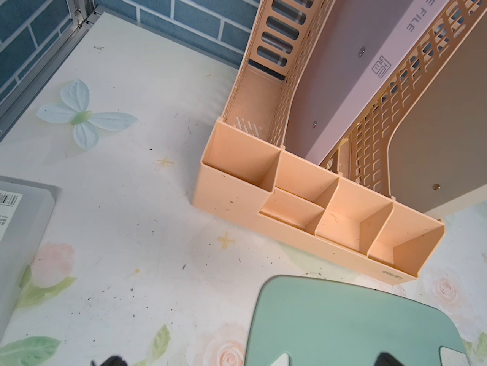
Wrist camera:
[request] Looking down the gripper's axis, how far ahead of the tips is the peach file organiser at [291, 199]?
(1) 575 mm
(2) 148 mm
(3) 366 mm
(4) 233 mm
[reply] (4)
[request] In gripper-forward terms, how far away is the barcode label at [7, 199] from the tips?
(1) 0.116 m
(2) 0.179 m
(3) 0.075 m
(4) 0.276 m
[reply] (2)
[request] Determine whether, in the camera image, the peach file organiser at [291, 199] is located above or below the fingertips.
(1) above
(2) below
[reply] (1)
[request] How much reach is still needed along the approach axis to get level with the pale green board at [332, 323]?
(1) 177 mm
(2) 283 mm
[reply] (1)
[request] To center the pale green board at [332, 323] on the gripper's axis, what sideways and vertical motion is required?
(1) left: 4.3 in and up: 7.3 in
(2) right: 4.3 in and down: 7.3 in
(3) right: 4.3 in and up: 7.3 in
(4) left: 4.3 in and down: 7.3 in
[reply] (2)
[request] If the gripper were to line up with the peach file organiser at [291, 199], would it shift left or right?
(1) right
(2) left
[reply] (1)
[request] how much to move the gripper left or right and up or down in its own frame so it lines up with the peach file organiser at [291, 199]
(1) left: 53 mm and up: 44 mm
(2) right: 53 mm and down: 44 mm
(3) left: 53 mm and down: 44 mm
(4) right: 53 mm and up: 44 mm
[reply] (2)
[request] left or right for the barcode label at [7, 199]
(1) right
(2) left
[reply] (2)
